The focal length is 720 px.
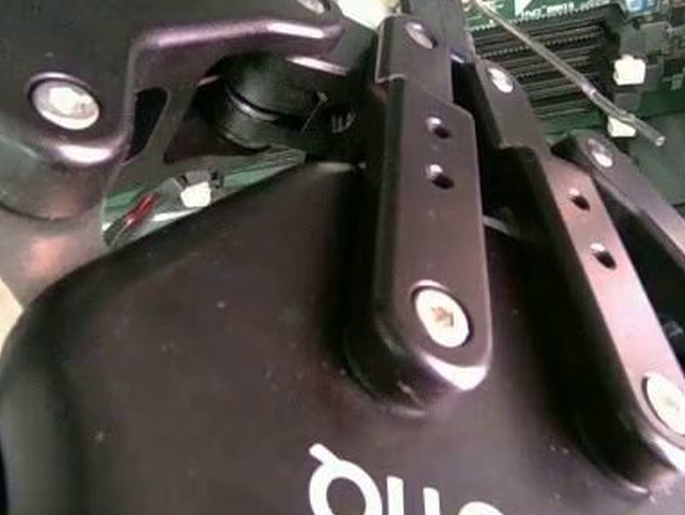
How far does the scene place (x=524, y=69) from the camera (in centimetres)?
22.5

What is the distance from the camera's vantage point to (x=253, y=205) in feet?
0.245

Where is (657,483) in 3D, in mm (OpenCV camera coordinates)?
(29, 21, 67)

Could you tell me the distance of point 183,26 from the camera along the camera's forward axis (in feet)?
0.283

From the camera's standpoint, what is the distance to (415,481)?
5.8cm

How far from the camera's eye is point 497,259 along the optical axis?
0.086m

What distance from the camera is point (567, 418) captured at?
0.071 metres

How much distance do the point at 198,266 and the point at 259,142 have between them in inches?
1.96

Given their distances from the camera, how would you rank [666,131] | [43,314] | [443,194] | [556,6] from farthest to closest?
[666,131]
[556,6]
[443,194]
[43,314]

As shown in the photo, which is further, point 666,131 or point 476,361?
point 666,131

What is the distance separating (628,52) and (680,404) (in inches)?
6.45

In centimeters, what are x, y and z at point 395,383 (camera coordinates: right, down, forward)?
(0.4, 1.1, 6.2)

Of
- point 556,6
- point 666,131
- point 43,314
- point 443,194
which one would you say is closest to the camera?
point 43,314

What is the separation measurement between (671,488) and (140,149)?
2.92 inches

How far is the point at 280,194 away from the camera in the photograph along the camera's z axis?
0.078 m

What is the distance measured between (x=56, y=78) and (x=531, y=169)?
0.192 ft

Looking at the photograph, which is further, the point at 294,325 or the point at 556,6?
the point at 556,6

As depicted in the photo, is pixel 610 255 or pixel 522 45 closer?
pixel 610 255

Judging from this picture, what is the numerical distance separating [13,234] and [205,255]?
0.020 m

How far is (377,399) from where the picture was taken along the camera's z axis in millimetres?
62

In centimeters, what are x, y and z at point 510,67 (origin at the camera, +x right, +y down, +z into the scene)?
(5.3, -6.0, 22.5)

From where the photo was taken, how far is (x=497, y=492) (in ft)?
0.200

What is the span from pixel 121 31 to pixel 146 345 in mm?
41
